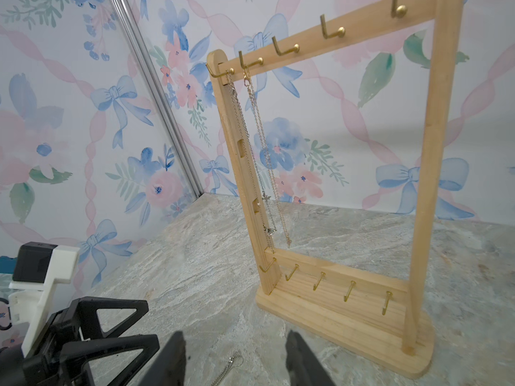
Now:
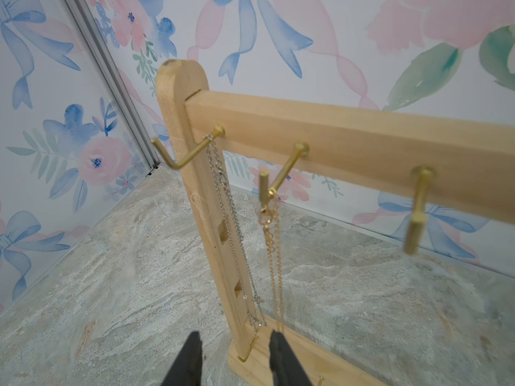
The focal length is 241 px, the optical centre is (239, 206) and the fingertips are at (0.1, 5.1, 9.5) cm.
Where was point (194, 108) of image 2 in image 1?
[222, 65]
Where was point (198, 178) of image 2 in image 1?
[225, 107]
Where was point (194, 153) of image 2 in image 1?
[222, 87]
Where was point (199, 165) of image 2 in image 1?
[225, 96]
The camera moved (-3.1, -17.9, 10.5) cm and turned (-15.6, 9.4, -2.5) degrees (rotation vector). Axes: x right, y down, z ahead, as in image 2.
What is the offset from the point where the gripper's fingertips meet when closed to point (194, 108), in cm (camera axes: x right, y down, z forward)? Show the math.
Match in image 1: (222, 65)
Lens distortion: small, but non-square pixels can throw off triangulation
Estimated depth ≈ 11.4 cm
Right of the camera ≈ -2.1 cm
Down from the camera ≈ -4.3 cm
Offset = (right, down, depth) - fingertips = (-2.1, -4.3, 11.4) - (0.1, 5.1, 9.5) = (-2.2, -9.4, 1.9) cm
Between the fingers? no
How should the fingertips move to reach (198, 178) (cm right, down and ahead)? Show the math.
Match in image 1: (225, 107)
Lens distortion: small, but non-square pixels can throw off triangulation
Estimated depth ≈ 14.0 cm
Right of the camera = (x - centre x) * depth / focal length = (198 - 239) * 14.0 / 241 = -2.4 cm
Down from the camera = (y - centre y) * depth / focal length = (178 - 206) * 14.0 / 241 = -1.6 cm
Offset = (right, down, depth) - fingertips = (-2.4, -1.6, 14.0) - (0.1, 5.1, 9.5) = (-2.5, -6.7, 4.5) cm
Between the fingers? no
